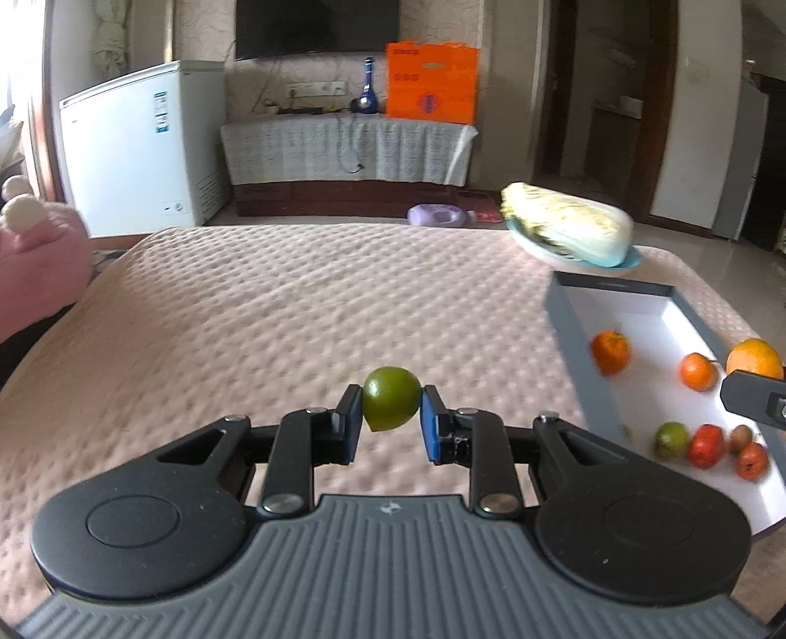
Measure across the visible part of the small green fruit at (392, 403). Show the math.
Physical size ≈ 2.7 cm
Endpoints: (392, 366), (392, 429)
Size in the image = 429 − 366 = 63 px
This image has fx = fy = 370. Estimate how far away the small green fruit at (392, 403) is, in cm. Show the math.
Depth = focal length × physical size ÷ size in the image = 370 × 2.7 ÷ 63 = 15.9 cm
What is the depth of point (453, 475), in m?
0.214
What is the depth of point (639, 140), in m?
2.077
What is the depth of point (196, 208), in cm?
158.1
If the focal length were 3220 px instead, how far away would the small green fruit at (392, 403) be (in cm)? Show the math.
Depth = focal length × physical size ÷ size in the image = 3220 × 2.7 ÷ 63 = 138.0 cm
